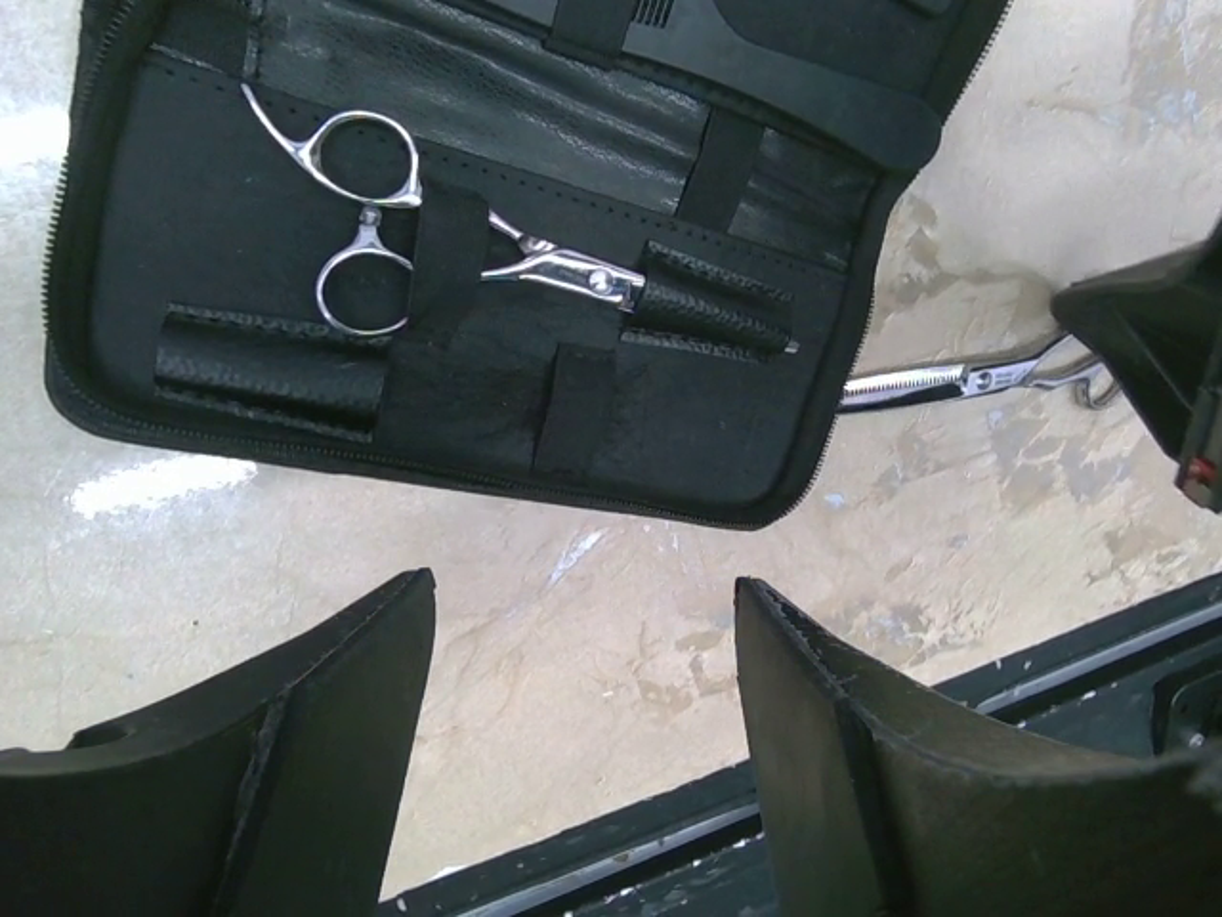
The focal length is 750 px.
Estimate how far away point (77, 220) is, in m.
0.170
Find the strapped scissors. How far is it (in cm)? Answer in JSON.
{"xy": [548, 266], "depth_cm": 20.6}
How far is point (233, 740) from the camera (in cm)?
7.1
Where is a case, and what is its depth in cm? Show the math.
Position in the image: (722, 148)
Edge pixels: (48, 264), (875, 264)
Apparent size = 875 - 48 = 827 px
True size ≈ 22.7 cm
Distance = focal length × true size / apparent size = 750 × 22.7 / 827 = 20.6 cm
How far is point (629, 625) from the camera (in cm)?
27.0
